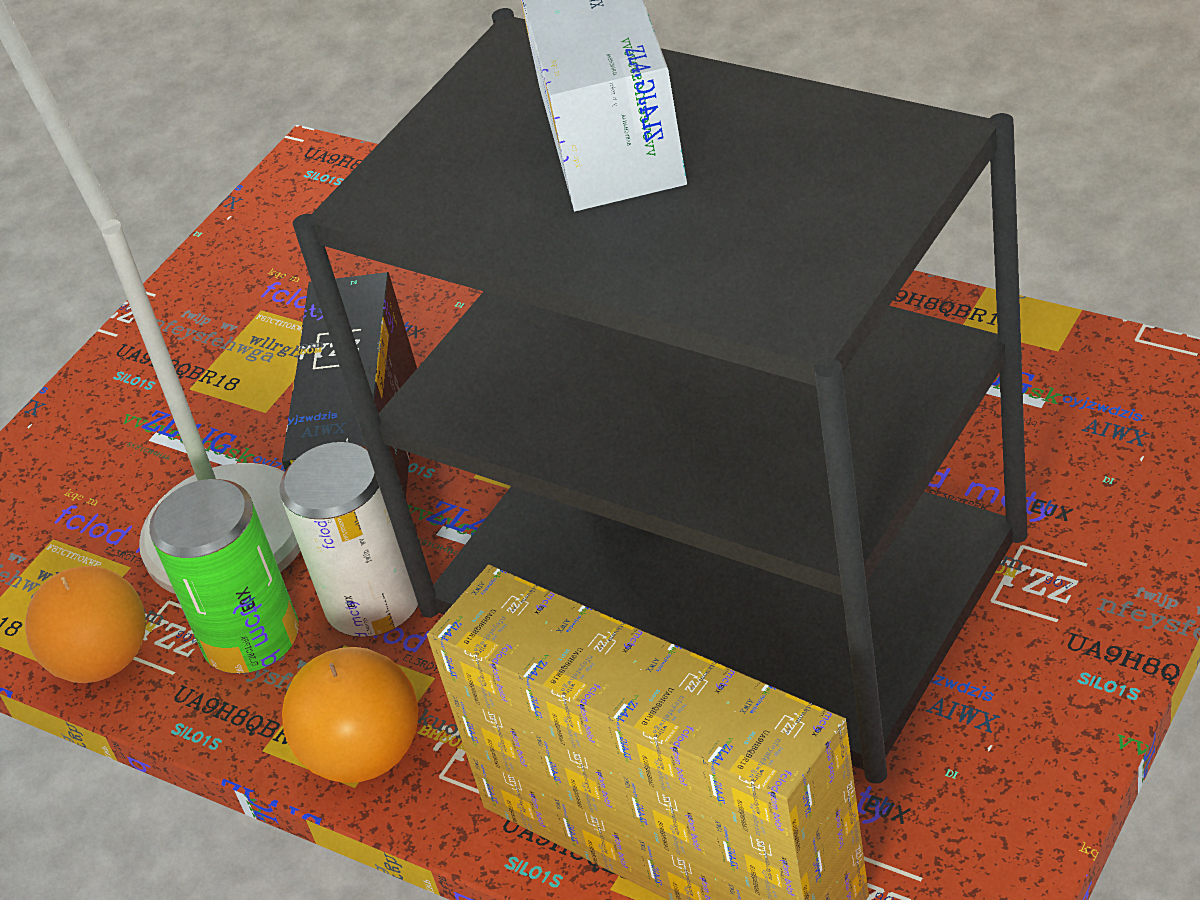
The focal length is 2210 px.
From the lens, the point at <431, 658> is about 4.7 feet away.
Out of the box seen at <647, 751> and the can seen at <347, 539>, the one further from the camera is the can.
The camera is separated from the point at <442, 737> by 4.5 feet.
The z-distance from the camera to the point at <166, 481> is 5.2 feet.
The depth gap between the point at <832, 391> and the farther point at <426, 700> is 1.1 feet.
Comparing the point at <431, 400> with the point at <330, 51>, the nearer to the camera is the point at <431, 400>.
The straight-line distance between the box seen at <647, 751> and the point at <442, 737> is 0.8 feet.
